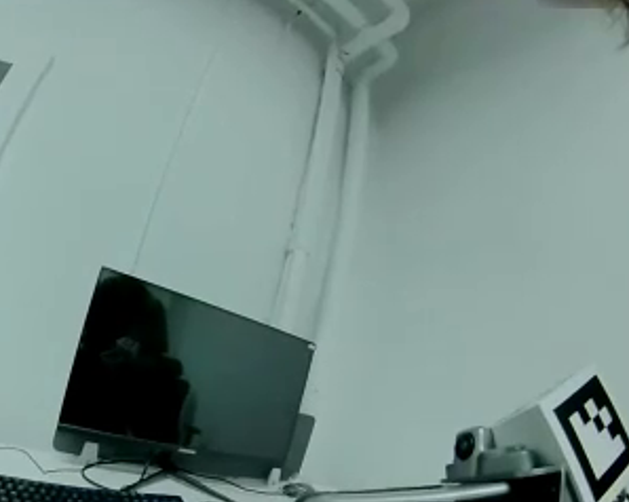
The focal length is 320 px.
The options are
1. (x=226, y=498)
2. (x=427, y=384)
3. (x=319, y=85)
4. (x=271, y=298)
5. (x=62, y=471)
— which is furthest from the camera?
(x=319, y=85)

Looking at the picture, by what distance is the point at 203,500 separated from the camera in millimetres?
560

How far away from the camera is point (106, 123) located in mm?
856

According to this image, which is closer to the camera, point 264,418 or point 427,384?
point 264,418

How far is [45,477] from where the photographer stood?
356 mm

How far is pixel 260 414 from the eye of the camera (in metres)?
0.749

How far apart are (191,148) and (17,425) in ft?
3.344

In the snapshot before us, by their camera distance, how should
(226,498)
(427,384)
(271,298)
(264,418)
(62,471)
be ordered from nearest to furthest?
(62,471), (226,498), (264,418), (427,384), (271,298)

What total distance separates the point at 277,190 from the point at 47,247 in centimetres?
85.4

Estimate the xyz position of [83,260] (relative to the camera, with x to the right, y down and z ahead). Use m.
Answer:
(-0.608, -0.006, 0.718)

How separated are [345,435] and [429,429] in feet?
1.003

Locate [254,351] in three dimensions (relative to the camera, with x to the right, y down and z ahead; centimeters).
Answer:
(-14.2, 24.9, 77.3)

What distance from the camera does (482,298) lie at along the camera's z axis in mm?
1065

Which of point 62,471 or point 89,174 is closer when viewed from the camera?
point 62,471

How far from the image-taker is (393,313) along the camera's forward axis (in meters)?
1.215

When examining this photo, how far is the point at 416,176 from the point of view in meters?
1.438

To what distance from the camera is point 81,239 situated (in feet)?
2.387

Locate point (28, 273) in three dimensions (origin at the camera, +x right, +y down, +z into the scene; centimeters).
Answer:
(-71.1, 1.2, 60.3)

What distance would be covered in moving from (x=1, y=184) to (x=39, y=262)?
9.86 inches

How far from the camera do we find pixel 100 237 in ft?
2.519

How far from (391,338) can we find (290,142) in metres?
0.875

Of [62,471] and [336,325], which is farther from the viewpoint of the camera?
[336,325]

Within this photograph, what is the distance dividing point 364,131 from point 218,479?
1608 millimetres
